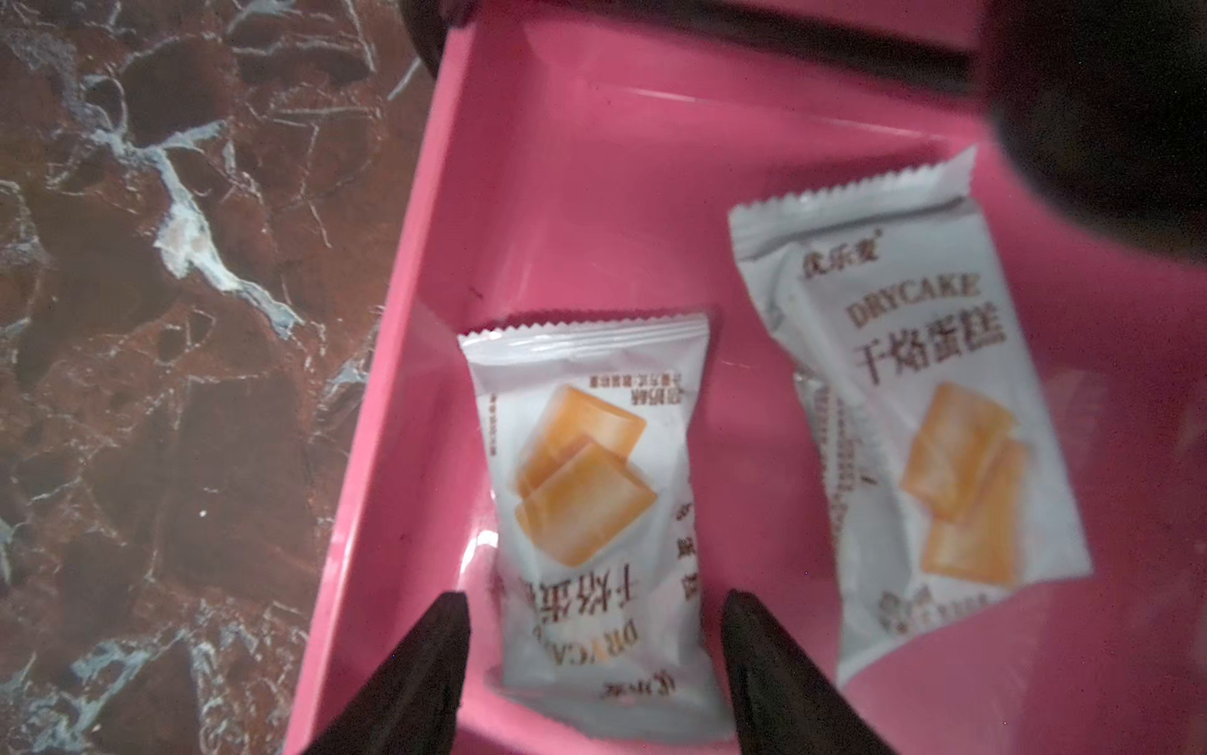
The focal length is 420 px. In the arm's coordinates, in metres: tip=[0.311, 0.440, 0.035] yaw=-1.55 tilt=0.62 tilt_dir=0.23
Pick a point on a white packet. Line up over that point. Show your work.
White packet: at (869, 268)
Where the gripper would land: (595, 613)
Error right in the picture: about 0.053 m
Error up in the picture: about 0.065 m
Picture right, in the arm's axes = (cos(yaw), sin(yaw)) = (cos(-1.55), sin(-1.55)) = (0.021, -1.000)
Picture up, in the arm's axes = (-sin(yaw), cos(yaw)) = (1.000, 0.021)
Move = error right * picture right + error up * picture up = 0.053 * (0.021, -1.000) + 0.065 * (1.000, 0.021) = (0.066, -0.052) m
New position = tip + move = (0.311, 0.440) + (0.066, -0.052) = (0.377, 0.388) m
Length of the move = sqrt(0.066^2 + (-0.052)^2) = 0.084 m
Lined up before the move (within 0.02 m)? 0.084 >= 0.02, so no
